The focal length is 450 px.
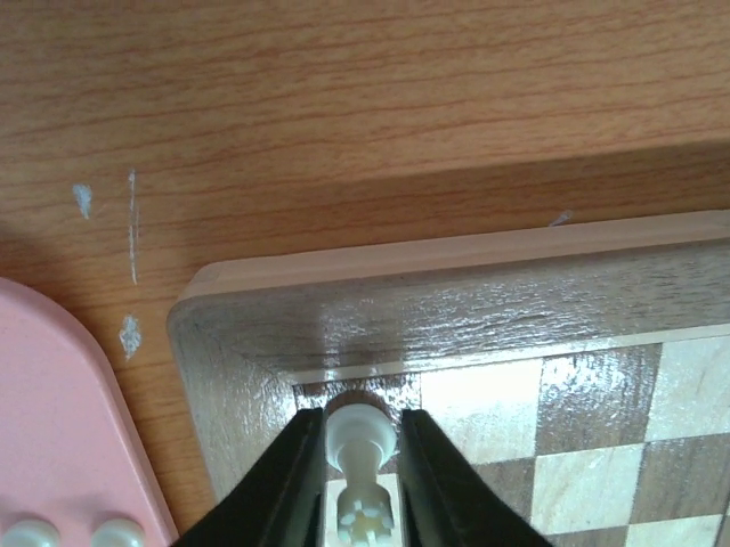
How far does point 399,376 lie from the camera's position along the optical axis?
4.12 inches

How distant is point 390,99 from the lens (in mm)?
105

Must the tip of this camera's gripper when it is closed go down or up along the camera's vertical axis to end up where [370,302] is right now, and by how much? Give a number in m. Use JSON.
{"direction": "up", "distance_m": 0.029}

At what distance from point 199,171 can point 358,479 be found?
0.261ft

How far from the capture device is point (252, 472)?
0.065 meters

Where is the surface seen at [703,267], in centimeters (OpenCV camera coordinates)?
(7.7, -0.2, 9.9)

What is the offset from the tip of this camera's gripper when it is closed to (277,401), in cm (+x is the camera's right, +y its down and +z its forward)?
(-2.0, -0.5, 1.0)

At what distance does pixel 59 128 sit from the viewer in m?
0.102

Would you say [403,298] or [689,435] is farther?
[689,435]

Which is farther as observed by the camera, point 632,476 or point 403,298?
point 632,476

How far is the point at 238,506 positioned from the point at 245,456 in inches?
2.27

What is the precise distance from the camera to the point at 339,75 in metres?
0.103

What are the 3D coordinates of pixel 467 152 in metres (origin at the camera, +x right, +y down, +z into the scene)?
(0.027, -0.031, 0.111)

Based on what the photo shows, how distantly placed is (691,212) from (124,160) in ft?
0.485

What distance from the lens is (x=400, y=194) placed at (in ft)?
0.374

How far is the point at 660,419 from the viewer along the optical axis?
11.5cm

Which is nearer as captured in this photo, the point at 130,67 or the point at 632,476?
the point at 130,67

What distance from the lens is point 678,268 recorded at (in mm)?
99

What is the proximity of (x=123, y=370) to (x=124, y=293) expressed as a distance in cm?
2.5

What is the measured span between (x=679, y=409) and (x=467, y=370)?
0.059 metres

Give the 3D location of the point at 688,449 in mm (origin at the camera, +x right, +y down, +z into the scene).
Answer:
(88, 47, 119)

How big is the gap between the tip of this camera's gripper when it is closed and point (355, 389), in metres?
0.013

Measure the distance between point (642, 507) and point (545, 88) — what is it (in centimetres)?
11.9

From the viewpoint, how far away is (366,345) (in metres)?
0.101

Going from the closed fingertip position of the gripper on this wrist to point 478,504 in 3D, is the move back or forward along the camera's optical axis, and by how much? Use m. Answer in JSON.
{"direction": "back", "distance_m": 0.039}
